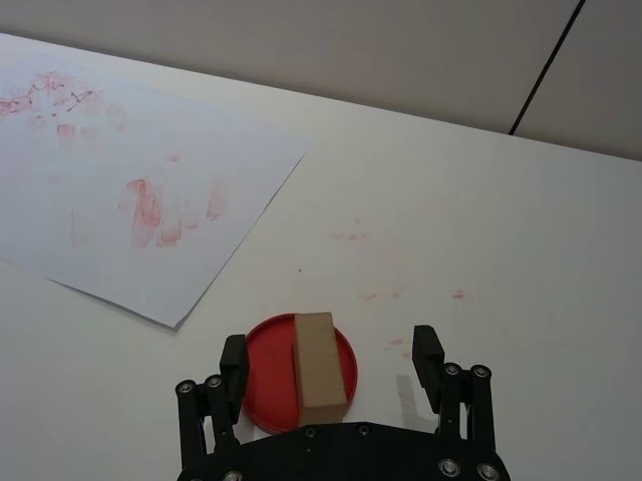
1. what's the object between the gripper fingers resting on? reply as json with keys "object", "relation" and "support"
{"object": "brown block", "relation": "on", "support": "round red dish"}
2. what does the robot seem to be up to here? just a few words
inking a block to stamp paper
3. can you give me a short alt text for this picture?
robot gripper over a block on a red dish, near ink-marked paper
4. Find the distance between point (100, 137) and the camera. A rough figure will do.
0.33 m.
